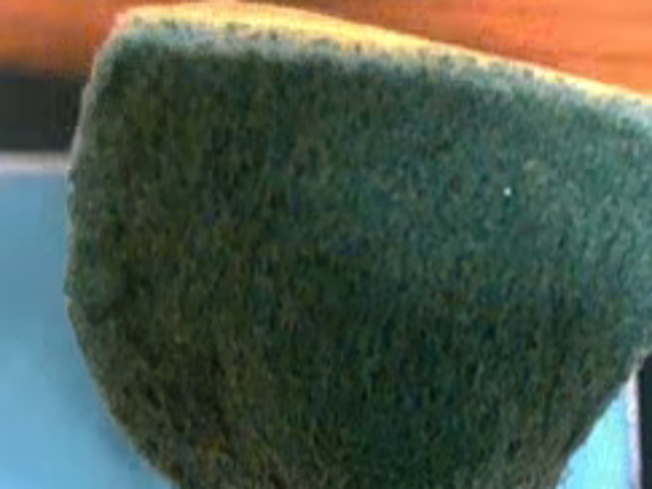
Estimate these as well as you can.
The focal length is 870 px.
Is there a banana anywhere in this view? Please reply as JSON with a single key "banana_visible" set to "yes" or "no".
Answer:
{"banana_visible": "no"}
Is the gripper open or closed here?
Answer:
Can't tell; no gripper clearly visible
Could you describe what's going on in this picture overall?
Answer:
A dark green scouring sponge with a yellowish edge fills most of the view, seen very close up. Behind it are a smooth blue surface, some dark areas and a strip of orange-brown that looks like wood. The image is rather blurry.
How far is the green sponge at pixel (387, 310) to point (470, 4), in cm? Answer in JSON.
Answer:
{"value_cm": 17.2}
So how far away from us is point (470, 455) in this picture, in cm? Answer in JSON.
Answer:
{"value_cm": 8.7}
